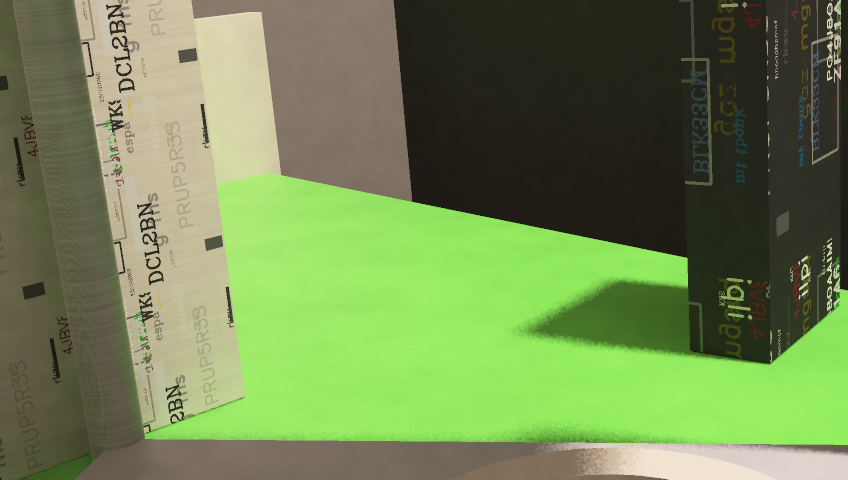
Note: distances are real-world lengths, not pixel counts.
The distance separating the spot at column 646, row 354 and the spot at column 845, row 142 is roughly 32.2 centimeters.
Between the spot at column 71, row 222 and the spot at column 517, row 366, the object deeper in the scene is the spot at column 517, row 366.
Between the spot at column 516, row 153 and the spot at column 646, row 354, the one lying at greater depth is the spot at column 516, row 153.
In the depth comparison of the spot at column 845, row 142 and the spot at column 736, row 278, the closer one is the spot at column 736, row 278.
